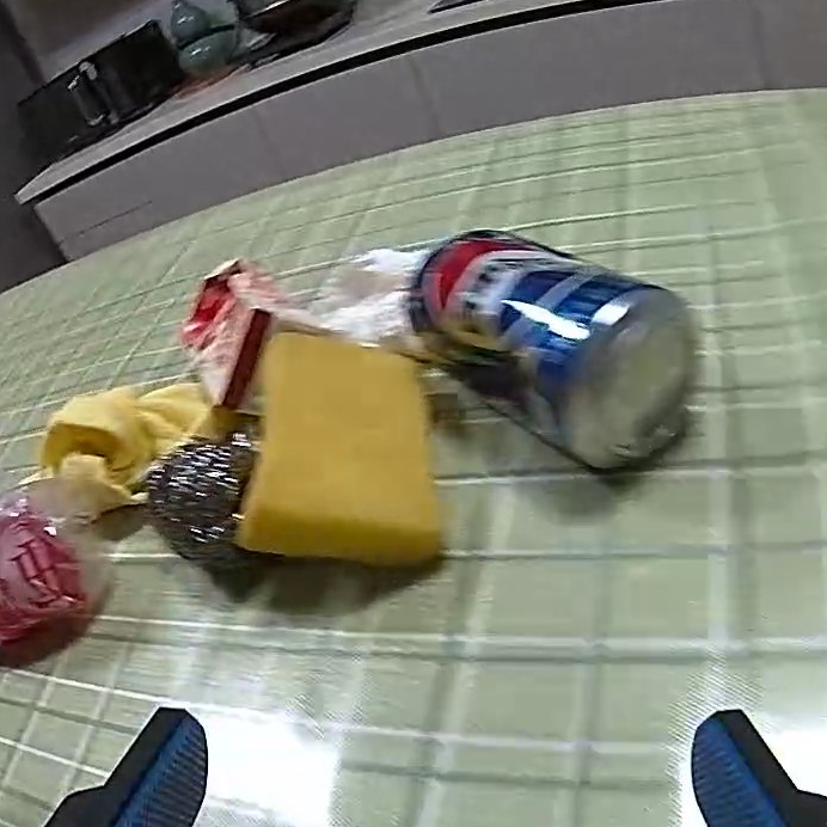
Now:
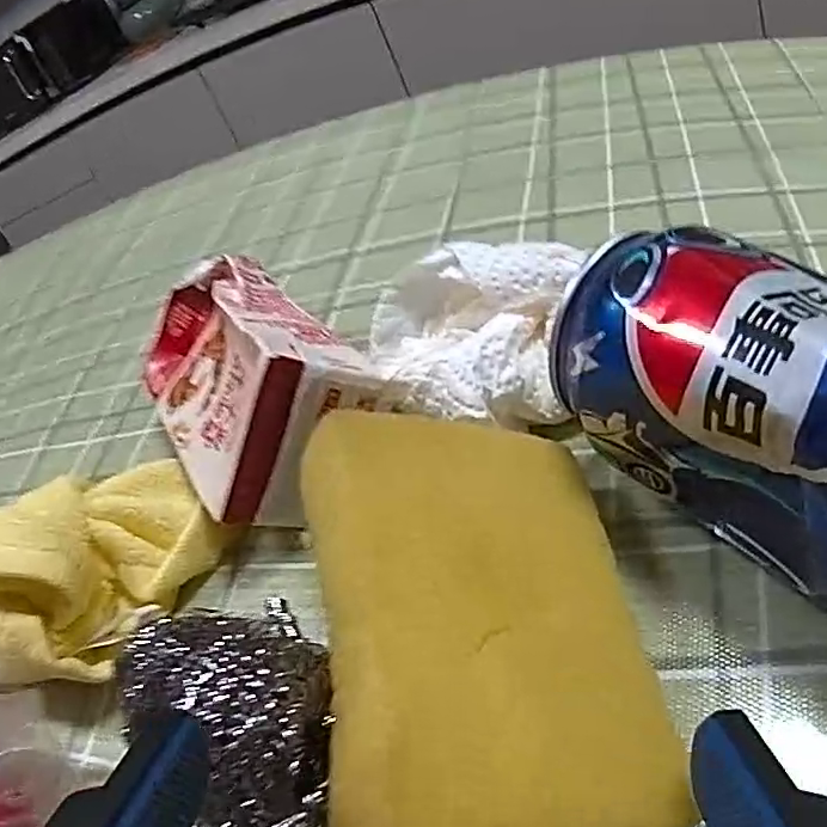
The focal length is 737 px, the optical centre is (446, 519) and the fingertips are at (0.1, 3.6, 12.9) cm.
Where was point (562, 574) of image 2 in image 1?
[389, 415]
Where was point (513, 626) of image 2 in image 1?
[355, 435]
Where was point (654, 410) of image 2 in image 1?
[440, 326]
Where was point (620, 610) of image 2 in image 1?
[419, 432]
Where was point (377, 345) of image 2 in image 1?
[324, 312]
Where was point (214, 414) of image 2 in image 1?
[223, 349]
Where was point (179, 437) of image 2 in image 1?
[201, 368]
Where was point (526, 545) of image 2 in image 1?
[372, 400]
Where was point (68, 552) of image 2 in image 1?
[125, 422]
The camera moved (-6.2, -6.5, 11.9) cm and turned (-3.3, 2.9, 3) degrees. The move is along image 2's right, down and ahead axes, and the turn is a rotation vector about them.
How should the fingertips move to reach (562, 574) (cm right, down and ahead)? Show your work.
In image 1: (389, 415)
Lens distortion: small
Corrected for the turn = (389, 415) rotated by (3.3, -2.9, -3) degrees = (344, 375)
Disparity in x = 344 - 562 = -218 px
Pixels from centre = 344 - 446 = -102 px
Depth = (focal length · move right - pixels from centre · move ahead) / disparity = (737 · (-6.2) - (-102) · 11.9) / (-218) = (-4569.4 - (-1213.8)) / (-218) = -3355.6 / (-218) = 15.4 cm
Right of the camera = (x - centre x) · depth / focal length = (562 - 446) · 15.4 / 737 = 2.4 cm
Down from the camera = (y - centre y) · depth / focal length = (574 - 519) · 15.4 / 737 = 1.1 cm
From the fingertips = (right, down, depth) - fingertips = (2.4, 1.1, 15.4) - (0.1, 3.6, 12.9) = (2.3, -2.5, 2.5) cm
Between the fingers? no
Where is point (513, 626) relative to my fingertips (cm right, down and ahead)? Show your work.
In image 1: (355, 435)
Lens distortion: small
Corrected for the turn = (355, 435) rotated by (3.3, -2.9, -3) degrees = (310, 397)
Disparity in y = 397 - 626 = -229 px
Pixels from centre = 397 - 519 = -122 px
Depth = (focal length · move down - pixels from centre · move ahead) / disparity = (737 · (-6.5) - (-122) · 11.9) / (-229) = (-4790.5 - (-1451.8)) / (-229) = -3338.7 / (-229) = 14.6 cm
Right of the camera = (x - centre x) · depth / focal length = (513 - 446) · 14.6 / 737 = 1.3 cm
Down from the camera = (y - centre y) · depth / focal length = (626 - 519) · 14.6 / 737 = 2.1 cm
From the fingertips = (right, down, depth) - fingertips = (1.3, 2.1, 14.6) - (0.1, 3.6, 12.9) = (1.2, -1.5, 1.7) cm
Between the fingers? no
